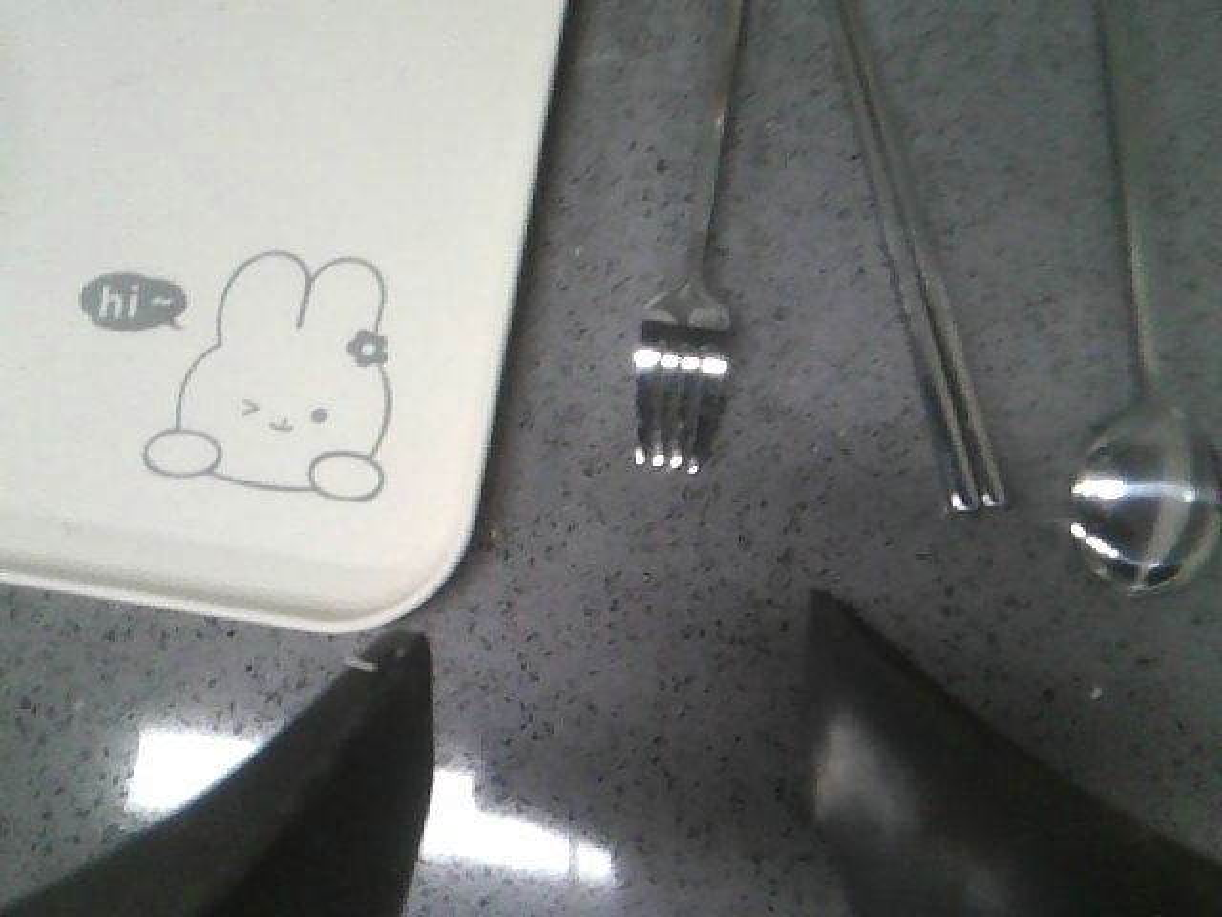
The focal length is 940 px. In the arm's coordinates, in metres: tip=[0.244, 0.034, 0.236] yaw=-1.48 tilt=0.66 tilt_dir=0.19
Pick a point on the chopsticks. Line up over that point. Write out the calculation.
Chopsticks: at (934, 346)
Spot straight below the gripper: (665, 710)
Error right in the picture ≈ 0.077 m
Error up in the picture ≈ 0.093 m
Picture right, in the arm's axes = (cos(yaw), sin(yaw)) = (cos(-1.48), sin(-1.48)) = (0.091, -0.996)
Picture up, in the arm's axes = (-sin(yaw), cos(yaw)) = (0.996, 0.091)
Move = error right × picture right + error up × picture up = 0.077 × (0.091, -0.996) + 0.093 × (0.996, 0.091) = (0.100, -0.068) m
Target = tip + move = (0.244, 0.034) + (0.100, -0.068) = (0.344, -0.034) m
Length of the move = √(0.100² + (-0.068)²) = 0.121 m
Already lined up (within 0.02 m)? 0.121 ≥ 0.02, so no
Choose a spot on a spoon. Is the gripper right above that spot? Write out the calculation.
Spoon: at (1144, 499)
Spot straight below the gripper: (665, 710)
Error right in the picture ≈ 0.124 m
Error up in the picture ≈ 0.050 m
Picture right, in the arm's axes = (cos(yaw), sin(yaw)) = (cos(-1.48), sin(-1.48)) = (0.091, -0.996)
Picture up, in the arm's axes = (-sin(yaw), cos(yaw)) = (0.996, 0.091)
Move = error right × picture right + error up × picture up = 0.124 × (0.091, -0.996) + 0.050 × (0.996, 0.091) = (0.061, -0.119) m
Target = tip + move = (0.244, 0.034) + (0.061, -0.119) = (0.305, -0.085) m
Length of the move = √(0.061² + (-0.119)²) = 0.134 m
Lined up (within 0.02 m)? 0.134 ≥ 0.02, so no
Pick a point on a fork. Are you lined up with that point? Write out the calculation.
Fork: at (686, 365)
Spot straight below the gripper: (665, 710)
Error right in the picture ≈ 0.009 m
Error up in the picture ≈ 0.091 m
Picture right, in the arm's axes = (cos(yaw), sin(yaw)) = (cos(-1.48), sin(-1.48)) = (0.091, -0.996)
Picture up, in the arm's axes = (-sin(yaw), cos(yaw)) = (0.996, 0.091)
Move = error right × picture right + error up × picture up = 0.009 × (0.091, -0.996) + 0.091 × (0.996, 0.091) = (0.091, -0.001) m
Target = tip + move = (0.244, 0.034) + (0.091, -0.001) = (0.335, 0.033) m
Length of the move = √(0.091² + (-0.001)²) = 0.091 m
Lined up (within 0.02 m)? 0.091 ≥ 0.02, so no
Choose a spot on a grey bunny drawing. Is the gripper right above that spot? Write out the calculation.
Grey bunny drawing: at (279, 381)
Spot straight below the gripper: (665, 710)
Error right in the picture ≈ -0.104 m
Error up in the picture ≈ 0.091 m
Picture right, in the arm's axes = (cos(yaw), sin(yaw)) = (cos(-1.48), sin(-1.48)) = (0.091, -0.996)
Picture up, in the arm's axes = (-sin(yaw), cos(yaw)) = (0.996, 0.091)
Move = error right × picture right + error up × picture up = -0.104 × (0.091, -0.996) + 0.091 × (0.996, 0.091) = (0.081, 0.112) m
Target = tip + move = (0.244, 0.034) + (0.081, 0.112) = (0.325, 0.146) m
Length of the move = √(0.081² + 0.112²) = 0.138 m
Lined up (within 0.02 m)? 0.138 ≥ 0.02, so no
